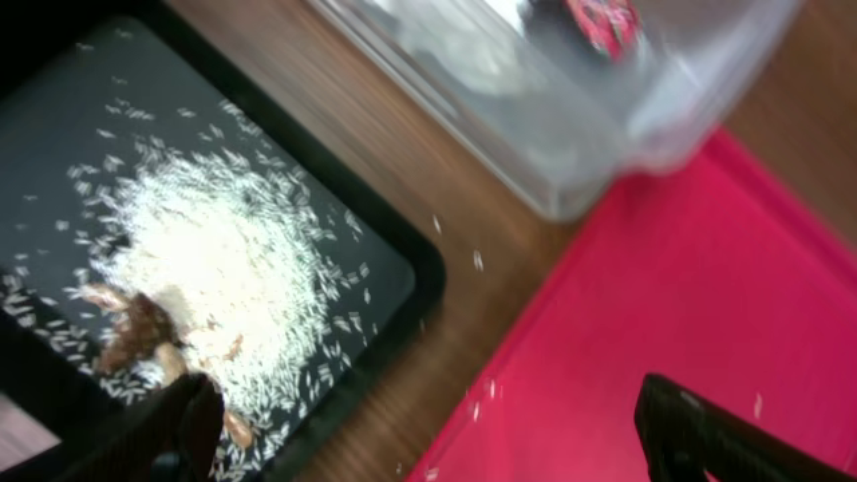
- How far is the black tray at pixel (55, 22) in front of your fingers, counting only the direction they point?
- ~0.20m.
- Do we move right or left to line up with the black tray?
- Left.
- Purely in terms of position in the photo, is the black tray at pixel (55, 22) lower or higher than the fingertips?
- Higher.
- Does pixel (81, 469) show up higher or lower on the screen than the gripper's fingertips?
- Lower.
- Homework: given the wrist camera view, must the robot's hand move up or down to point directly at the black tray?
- Up.
